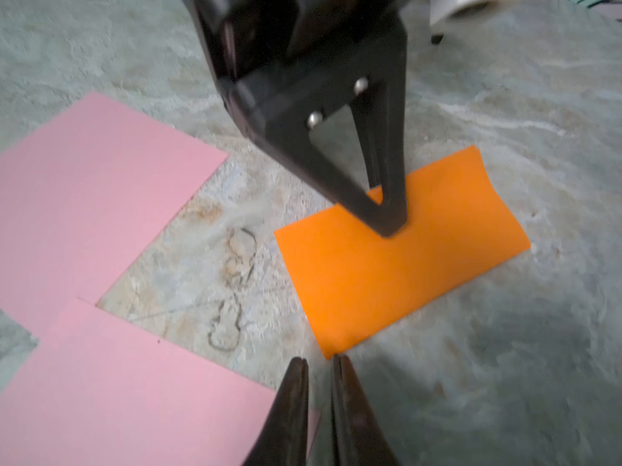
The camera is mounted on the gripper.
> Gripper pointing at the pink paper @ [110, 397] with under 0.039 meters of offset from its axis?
no
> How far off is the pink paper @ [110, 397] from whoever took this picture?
It's about 0.101 meters away.
